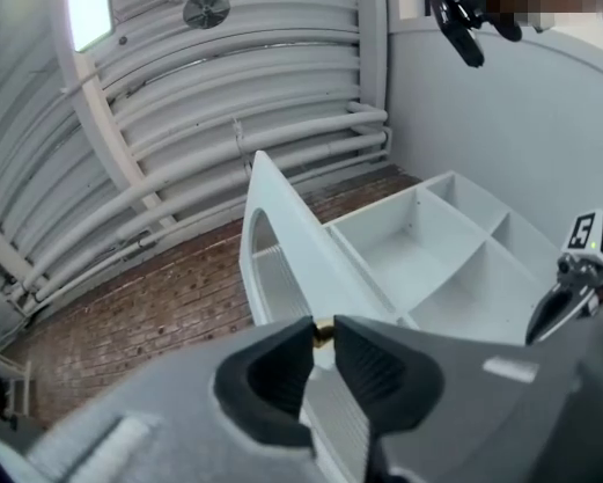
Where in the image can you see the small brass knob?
(323, 331)

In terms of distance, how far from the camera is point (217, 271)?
874mm

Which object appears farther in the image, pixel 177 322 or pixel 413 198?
pixel 177 322

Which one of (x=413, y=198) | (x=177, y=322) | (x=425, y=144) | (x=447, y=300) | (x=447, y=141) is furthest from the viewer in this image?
(x=425, y=144)

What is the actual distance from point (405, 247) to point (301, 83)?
1.268 m

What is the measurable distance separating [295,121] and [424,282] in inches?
52.24

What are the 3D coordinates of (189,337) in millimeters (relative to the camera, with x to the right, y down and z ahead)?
(-500, 429, 661)

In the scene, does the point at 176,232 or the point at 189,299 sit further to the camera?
the point at 176,232

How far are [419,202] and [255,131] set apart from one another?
1154 millimetres

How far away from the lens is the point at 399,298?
568 millimetres

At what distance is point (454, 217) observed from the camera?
482 millimetres

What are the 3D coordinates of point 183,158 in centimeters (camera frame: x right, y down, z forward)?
(-84.1, -57.3, 103.3)

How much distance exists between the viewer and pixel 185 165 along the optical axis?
75.7cm

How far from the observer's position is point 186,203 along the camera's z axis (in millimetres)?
882

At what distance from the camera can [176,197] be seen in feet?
2.865

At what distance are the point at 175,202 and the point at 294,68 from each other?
1.141 metres

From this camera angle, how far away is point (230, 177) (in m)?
0.901

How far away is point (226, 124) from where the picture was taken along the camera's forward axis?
101.3 cm
